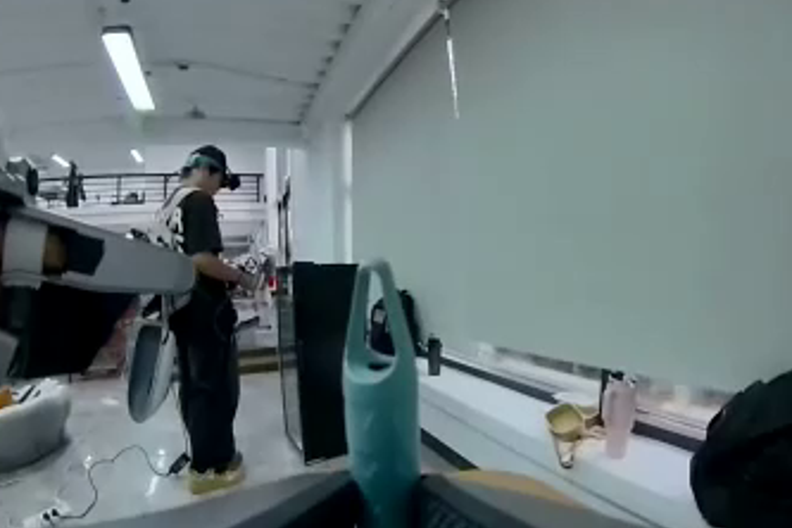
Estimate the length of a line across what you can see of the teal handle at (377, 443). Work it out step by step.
Physical span ≈ 2.1 cm
Edges: (347, 444), (419, 442)
Span in pixels = √((419 - 347)² + (444 - 442)²) = 72 px
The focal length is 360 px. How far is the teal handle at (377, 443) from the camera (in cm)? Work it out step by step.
Depth = focal length · physical span / span in pixels = 360 · 2.1 / 72 = 10.5 cm
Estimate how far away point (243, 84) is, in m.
2.99
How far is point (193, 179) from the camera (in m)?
1.44
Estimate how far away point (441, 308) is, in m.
2.09
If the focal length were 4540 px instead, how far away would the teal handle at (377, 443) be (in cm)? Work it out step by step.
Depth = focal length · physical span / span in pixels = 4540 · 2.1 / 72 = 132.4 cm
